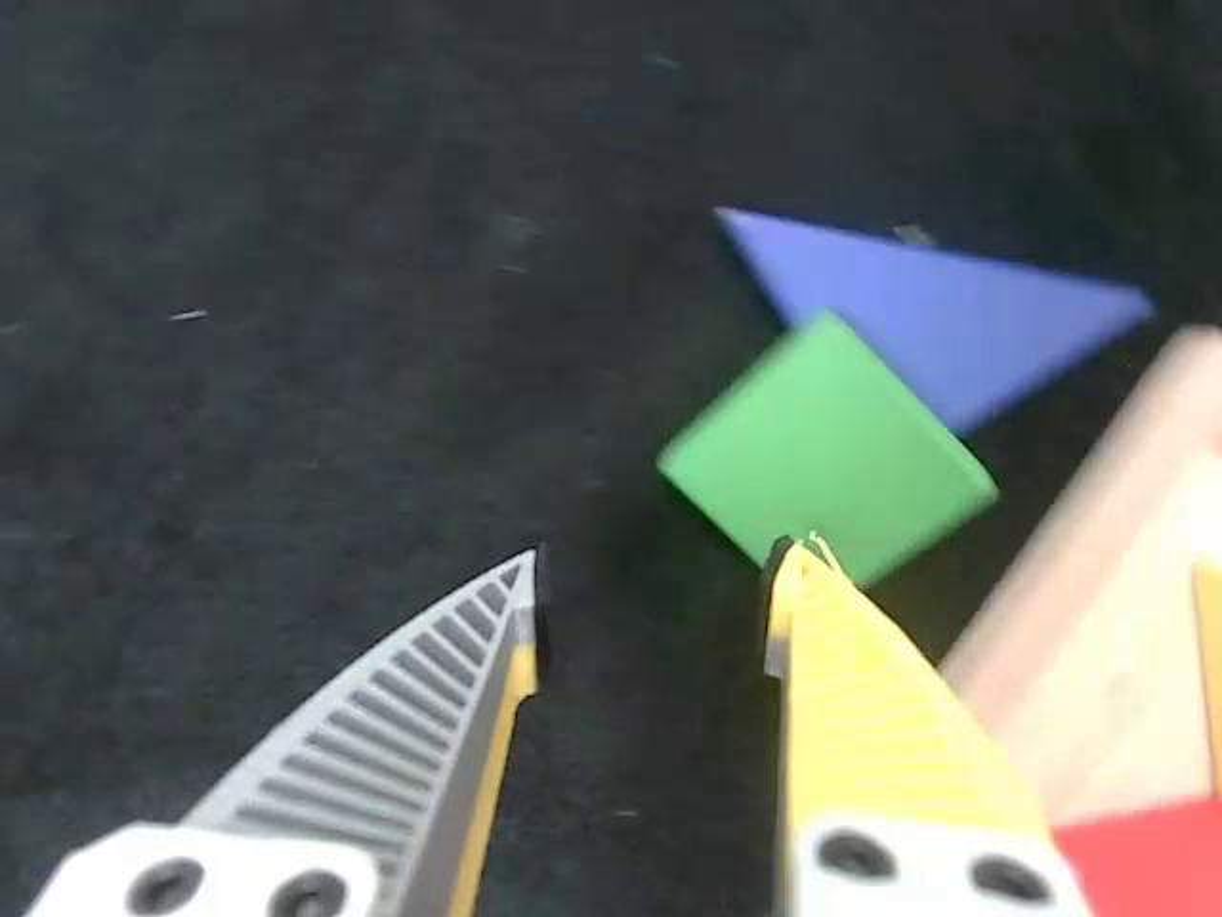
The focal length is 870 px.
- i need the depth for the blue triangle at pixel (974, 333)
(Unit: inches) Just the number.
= 5.1
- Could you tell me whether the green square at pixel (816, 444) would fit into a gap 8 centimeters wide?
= yes
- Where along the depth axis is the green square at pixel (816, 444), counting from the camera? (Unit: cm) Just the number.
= 13.3
